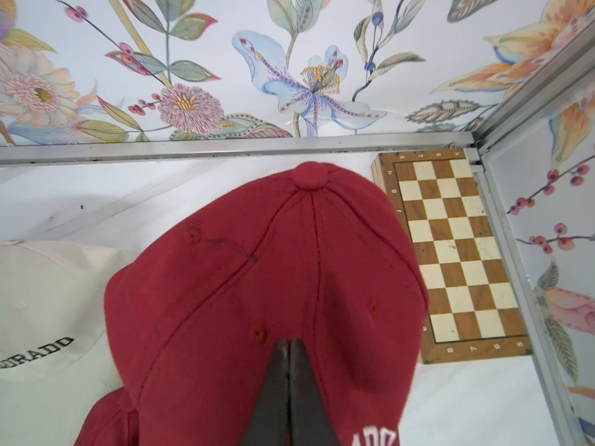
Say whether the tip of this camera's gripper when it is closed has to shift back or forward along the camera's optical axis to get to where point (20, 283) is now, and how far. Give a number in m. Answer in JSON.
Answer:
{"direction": "forward", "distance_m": 0.108}

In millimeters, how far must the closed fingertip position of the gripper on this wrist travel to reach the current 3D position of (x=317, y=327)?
15

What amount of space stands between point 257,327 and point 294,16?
0.942 feet

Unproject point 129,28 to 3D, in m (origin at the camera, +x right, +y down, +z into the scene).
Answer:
(-0.177, -0.191, 0.248)

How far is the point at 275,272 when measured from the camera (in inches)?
4.17

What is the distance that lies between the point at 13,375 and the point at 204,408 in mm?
290

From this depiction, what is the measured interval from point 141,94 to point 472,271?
1.517 feet

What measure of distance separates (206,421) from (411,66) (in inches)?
15.12

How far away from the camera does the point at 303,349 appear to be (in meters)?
0.087

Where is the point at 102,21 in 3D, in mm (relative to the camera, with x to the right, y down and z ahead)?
(-201, -192, 240)

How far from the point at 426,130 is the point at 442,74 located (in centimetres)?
10.0

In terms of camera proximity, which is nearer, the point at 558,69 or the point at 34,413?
the point at 34,413

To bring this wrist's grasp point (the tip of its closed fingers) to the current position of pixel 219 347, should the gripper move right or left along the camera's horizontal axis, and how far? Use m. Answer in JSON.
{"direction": "left", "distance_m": 0.027}

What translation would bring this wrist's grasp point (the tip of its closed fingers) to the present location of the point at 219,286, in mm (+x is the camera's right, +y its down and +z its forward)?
(-29, -23, 6)

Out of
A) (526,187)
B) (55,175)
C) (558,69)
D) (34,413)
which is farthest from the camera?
(526,187)

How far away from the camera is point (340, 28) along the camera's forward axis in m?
0.269

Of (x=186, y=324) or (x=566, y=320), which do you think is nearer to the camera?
(x=186, y=324)

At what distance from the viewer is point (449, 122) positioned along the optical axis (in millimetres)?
411

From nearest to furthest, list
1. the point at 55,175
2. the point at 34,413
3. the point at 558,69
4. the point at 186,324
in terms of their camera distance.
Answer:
1. the point at 186,324
2. the point at 34,413
3. the point at 558,69
4. the point at 55,175

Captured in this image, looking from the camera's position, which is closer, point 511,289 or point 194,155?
point 511,289

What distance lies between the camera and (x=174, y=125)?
0.367m

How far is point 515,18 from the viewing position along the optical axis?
270mm

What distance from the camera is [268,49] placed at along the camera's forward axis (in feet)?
0.932

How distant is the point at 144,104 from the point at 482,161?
526mm

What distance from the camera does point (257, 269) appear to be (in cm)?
10.7

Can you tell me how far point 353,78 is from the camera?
0.332 m

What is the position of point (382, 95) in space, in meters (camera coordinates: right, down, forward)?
(0.122, -0.172, 0.361)
